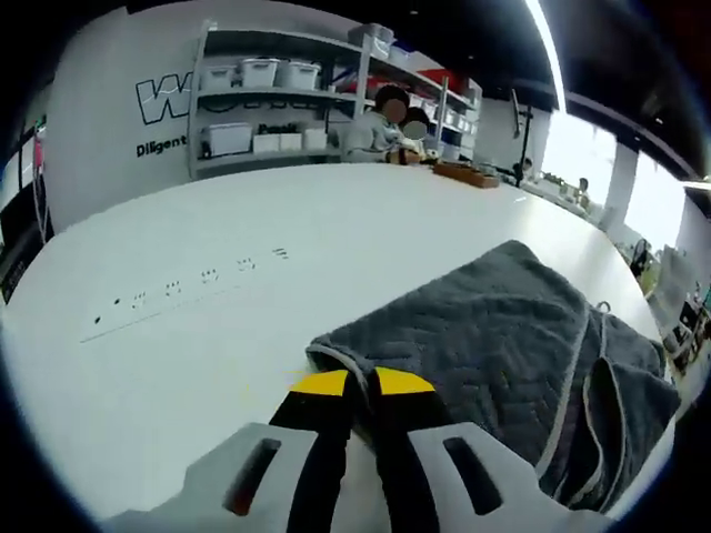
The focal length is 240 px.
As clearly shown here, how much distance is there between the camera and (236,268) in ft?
0.73

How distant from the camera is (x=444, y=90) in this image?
247.6 cm

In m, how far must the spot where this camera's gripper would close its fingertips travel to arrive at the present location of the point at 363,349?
0.01

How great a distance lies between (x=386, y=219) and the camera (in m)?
0.38

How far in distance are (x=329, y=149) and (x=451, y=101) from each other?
2.70m

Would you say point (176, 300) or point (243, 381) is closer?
point (243, 381)

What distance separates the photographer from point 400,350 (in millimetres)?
137

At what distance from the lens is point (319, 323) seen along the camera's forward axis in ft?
0.57

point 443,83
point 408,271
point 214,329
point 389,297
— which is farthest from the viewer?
point 443,83

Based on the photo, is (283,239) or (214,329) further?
(283,239)

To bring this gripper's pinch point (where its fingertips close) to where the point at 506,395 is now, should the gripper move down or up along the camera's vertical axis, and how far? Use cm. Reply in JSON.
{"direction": "down", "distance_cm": 2.7}

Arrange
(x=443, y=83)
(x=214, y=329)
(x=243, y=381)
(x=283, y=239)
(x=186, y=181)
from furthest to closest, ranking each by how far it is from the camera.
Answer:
(x=443, y=83) > (x=186, y=181) > (x=283, y=239) > (x=214, y=329) > (x=243, y=381)

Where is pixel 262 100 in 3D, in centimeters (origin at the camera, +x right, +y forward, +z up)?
(-97.3, 177.7, 166.0)

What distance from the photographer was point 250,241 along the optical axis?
274mm

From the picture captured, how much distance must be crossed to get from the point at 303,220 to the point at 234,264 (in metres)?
0.14

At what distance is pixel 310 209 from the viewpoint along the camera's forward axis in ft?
1.27

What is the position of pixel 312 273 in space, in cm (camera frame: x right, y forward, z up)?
(-4.7, 22.9, -0.7)

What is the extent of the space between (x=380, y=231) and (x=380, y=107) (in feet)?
4.61

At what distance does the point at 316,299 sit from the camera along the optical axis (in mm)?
198

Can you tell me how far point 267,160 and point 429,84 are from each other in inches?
93.09

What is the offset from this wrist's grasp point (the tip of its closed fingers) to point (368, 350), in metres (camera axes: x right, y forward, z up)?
(0.007, 0.010, 0.001)

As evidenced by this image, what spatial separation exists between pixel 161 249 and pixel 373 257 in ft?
0.94

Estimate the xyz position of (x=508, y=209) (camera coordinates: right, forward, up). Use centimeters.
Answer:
(45.9, 61.3, 17.8)

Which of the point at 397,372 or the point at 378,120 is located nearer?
the point at 397,372

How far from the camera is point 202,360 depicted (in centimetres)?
12.7

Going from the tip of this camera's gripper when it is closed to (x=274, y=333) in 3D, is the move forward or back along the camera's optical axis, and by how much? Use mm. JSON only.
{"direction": "forward", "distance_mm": 36}

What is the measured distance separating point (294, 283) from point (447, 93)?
383.0cm
